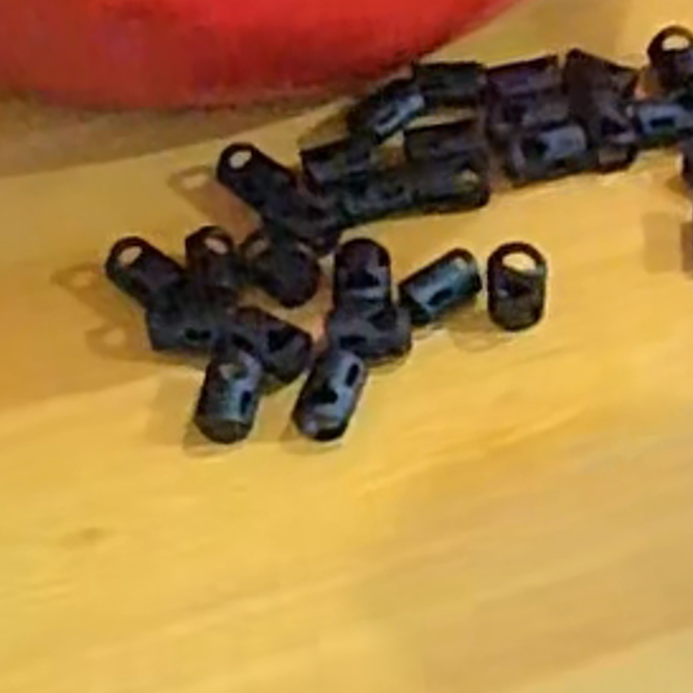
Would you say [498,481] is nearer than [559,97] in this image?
Yes

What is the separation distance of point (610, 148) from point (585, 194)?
0.015 metres

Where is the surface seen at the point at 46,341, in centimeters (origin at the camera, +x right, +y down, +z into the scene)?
(-7.3, -0.1, 36.2)

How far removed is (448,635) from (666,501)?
0.192 feet

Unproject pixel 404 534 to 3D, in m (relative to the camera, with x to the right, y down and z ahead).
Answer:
(0.013, 0.041, 0.320)

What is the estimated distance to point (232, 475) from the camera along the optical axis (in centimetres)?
32.9

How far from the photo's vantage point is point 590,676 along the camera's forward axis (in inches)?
11.81

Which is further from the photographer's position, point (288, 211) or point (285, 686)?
point (288, 211)

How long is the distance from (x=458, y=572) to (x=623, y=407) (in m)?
0.058

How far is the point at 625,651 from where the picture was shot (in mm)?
303

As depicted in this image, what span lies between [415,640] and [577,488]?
5.3cm

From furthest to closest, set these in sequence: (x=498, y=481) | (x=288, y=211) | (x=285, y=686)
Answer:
(x=288, y=211) → (x=498, y=481) → (x=285, y=686)

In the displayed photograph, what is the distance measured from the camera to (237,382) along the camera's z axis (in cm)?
34.0

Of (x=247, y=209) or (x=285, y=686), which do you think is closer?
(x=285, y=686)

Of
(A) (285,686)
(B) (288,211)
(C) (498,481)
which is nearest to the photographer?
(A) (285,686)

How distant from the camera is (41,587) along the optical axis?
31.1cm

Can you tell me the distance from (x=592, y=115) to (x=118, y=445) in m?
0.150

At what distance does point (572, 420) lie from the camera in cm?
33.7

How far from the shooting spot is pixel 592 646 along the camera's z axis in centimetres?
30.4

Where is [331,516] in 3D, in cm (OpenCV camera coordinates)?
(-0.3, 3.7, 32.2)

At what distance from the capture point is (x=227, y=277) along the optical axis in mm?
363

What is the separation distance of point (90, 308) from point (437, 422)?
0.306ft

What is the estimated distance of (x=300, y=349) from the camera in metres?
0.349
